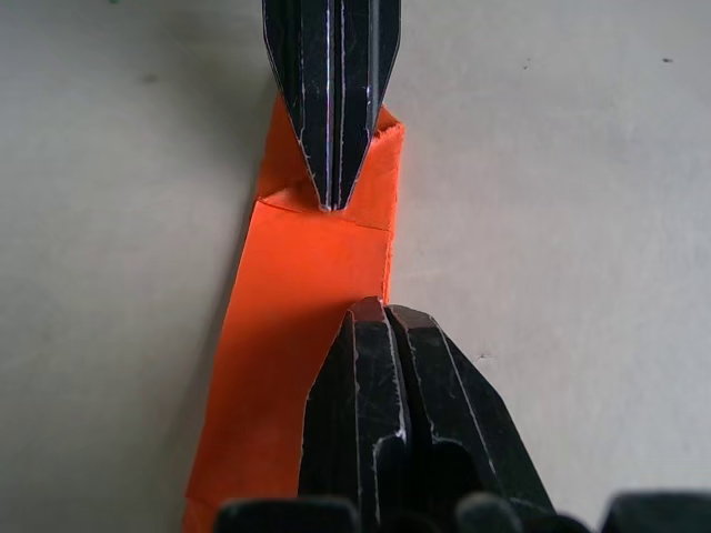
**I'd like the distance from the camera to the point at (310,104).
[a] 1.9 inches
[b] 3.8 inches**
[b]

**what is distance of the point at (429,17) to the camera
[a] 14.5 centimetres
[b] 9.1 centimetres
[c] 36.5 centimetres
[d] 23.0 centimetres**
[a]

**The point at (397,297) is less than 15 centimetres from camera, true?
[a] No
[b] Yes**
[b]

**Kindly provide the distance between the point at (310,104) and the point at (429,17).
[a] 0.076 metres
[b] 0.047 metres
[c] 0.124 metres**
[a]

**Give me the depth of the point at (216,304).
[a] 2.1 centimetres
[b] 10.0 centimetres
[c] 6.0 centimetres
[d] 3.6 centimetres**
[b]

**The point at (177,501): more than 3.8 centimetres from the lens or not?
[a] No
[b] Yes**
[b]

